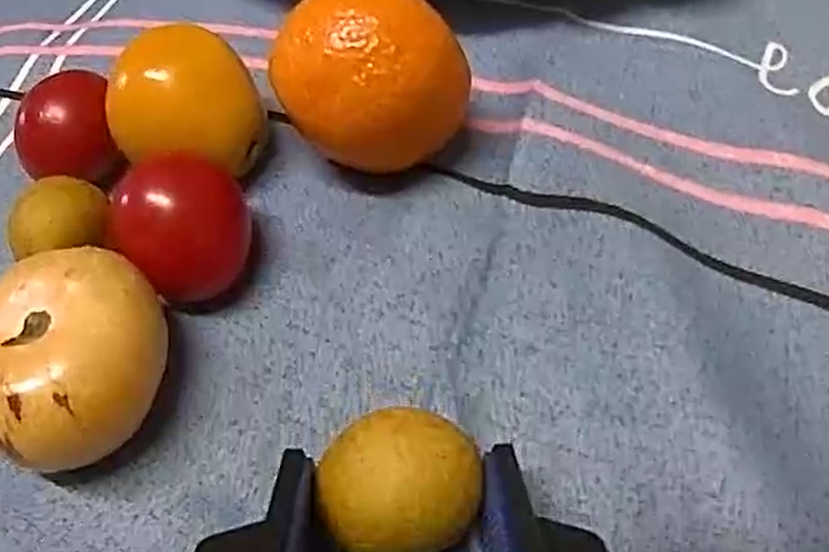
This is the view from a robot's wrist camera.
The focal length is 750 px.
If this camera image were flipped horizontally once, which side of the orange at [368, 72] would the tan round fruit at [63, 358] be on: left or right?
right
If objects were handed over in order from the top of the image to the bottom, which of the orange at [368, 72] or the tan round fruit at [63, 358] would be handed over last?
the tan round fruit
If a robot asked for the item further right, in the camera's view, chose wrongly, which did it take, the tan round fruit at [63, 358] or the orange at [368, 72]?
the tan round fruit
